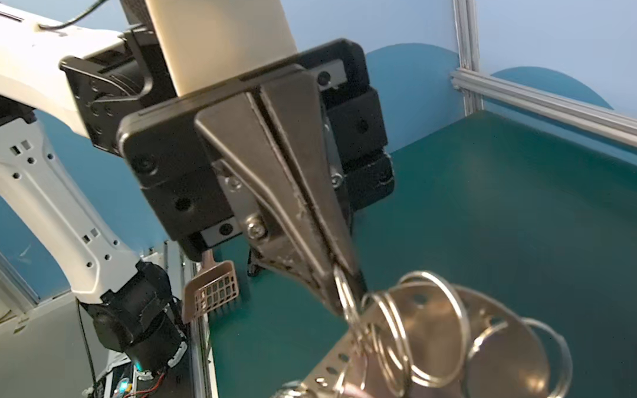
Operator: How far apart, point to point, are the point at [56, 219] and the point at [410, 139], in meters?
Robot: ~0.697m
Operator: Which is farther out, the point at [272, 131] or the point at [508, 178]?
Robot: the point at [508, 178]
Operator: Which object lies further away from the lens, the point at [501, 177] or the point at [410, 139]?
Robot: the point at [410, 139]
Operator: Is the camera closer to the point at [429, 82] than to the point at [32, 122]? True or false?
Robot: false
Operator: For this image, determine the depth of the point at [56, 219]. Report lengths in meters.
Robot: ~0.448m
